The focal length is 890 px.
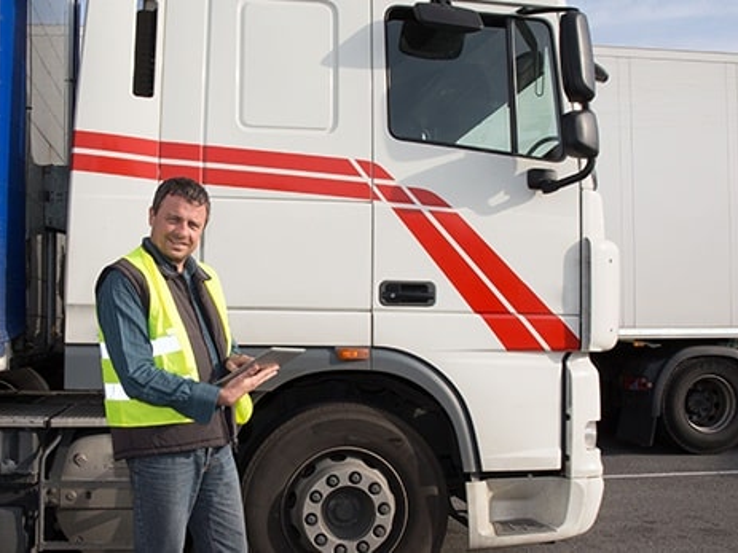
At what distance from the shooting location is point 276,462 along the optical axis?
3905 millimetres

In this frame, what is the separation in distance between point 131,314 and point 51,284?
1.66 meters

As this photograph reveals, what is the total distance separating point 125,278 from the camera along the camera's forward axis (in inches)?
106

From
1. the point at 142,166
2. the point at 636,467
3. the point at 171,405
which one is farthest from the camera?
the point at 636,467

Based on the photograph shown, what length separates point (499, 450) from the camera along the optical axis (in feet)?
13.1

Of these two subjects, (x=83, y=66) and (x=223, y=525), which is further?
(x=83, y=66)

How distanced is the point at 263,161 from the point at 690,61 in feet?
18.3

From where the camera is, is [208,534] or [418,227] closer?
[208,534]

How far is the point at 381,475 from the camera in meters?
3.95

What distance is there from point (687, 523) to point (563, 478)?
7.27ft

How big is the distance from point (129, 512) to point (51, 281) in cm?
112

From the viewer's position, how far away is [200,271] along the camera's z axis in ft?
9.63

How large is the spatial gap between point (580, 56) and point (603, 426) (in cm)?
594

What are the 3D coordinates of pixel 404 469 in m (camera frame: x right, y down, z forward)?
(0.16, 0.86, 3.96)

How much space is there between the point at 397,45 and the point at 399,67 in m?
0.10

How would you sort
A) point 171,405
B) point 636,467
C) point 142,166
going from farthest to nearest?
point 636,467 > point 142,166 > point 171,405

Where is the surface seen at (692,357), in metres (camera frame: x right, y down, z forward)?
(3.01, 0.76, 8.14)

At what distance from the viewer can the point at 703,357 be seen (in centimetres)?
824

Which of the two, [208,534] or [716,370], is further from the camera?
[716,370]

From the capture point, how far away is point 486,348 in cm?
399

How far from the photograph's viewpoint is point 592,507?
13.4ft

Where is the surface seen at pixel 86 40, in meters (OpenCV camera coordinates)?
(-1.20, -1.01, 3.87)

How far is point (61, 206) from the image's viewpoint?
422 cm
